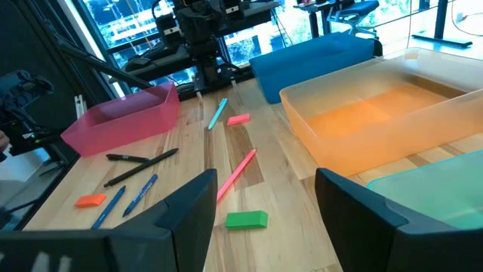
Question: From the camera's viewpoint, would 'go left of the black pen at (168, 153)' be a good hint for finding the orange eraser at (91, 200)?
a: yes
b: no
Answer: a

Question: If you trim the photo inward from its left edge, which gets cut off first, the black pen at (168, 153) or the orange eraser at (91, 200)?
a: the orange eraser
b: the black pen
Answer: a

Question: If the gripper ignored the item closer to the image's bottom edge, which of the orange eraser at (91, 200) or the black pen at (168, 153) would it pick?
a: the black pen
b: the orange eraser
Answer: a

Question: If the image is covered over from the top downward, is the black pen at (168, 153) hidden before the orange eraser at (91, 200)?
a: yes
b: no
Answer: a

